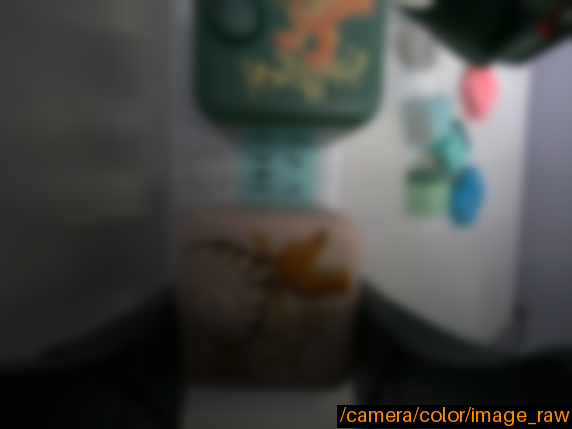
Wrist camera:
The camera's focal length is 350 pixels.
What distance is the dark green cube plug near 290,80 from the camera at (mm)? 96
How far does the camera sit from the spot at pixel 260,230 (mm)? 97
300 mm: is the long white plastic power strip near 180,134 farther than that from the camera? no
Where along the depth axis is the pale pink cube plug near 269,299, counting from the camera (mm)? 99
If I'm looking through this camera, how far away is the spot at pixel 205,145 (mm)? 146
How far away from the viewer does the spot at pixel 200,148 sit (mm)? 147
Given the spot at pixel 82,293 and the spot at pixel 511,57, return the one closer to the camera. spot at pixel 82,293
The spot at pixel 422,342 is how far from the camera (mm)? 72
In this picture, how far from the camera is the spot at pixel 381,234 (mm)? 313
